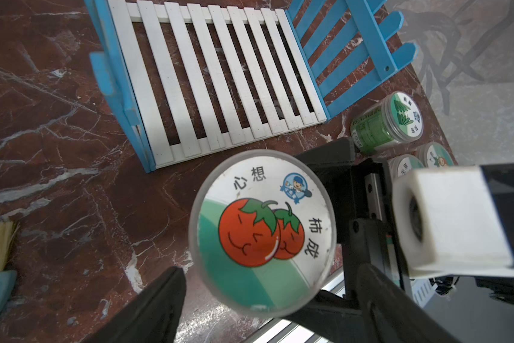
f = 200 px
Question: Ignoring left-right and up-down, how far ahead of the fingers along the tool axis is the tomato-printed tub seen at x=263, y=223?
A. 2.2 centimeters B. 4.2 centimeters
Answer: A. 2.2 centimeters

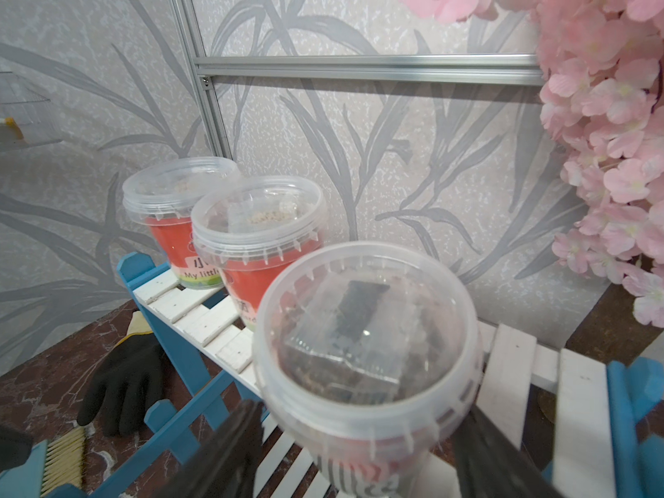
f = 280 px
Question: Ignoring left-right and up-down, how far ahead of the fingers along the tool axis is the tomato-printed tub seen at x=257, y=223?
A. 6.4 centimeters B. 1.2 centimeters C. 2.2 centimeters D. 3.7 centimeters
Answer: A. 6.4 centimeters

